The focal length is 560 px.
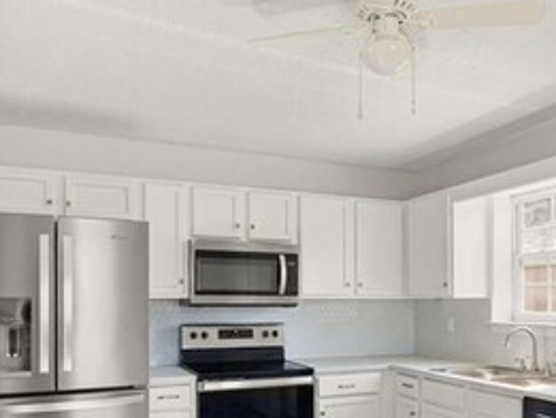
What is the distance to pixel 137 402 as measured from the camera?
3.04 meters

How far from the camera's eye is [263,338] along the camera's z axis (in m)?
4.03

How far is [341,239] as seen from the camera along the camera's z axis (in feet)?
13.9

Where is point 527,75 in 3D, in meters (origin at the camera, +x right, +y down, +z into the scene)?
(1.29, -0.66, 2.94)

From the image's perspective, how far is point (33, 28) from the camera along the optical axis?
259 cm

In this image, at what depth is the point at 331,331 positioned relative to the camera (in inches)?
173

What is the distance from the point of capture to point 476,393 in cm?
302

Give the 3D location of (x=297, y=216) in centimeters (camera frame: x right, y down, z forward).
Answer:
(16, 8, 413)

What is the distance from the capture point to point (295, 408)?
139 inches

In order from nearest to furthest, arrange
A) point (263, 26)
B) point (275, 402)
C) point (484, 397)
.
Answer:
1. point (263, 26)
2. point (484, 397)
3. point (275, 402)

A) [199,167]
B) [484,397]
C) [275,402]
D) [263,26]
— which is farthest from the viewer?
[199,167]

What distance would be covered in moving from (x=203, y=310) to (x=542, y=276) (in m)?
2.35

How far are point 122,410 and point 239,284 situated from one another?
115cm

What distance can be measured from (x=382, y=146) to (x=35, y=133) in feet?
7.85

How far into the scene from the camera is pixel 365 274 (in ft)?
14.0

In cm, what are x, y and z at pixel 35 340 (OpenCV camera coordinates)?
(-121, 68, 286)

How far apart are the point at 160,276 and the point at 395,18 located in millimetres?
2304

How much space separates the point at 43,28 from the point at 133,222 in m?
1.03

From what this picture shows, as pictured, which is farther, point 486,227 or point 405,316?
point 405,316

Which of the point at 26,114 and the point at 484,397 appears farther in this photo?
the point at 26,114

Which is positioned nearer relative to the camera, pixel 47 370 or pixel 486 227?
pixel 47 370

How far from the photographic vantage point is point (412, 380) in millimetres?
3631

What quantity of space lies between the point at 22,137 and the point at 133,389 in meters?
1.92
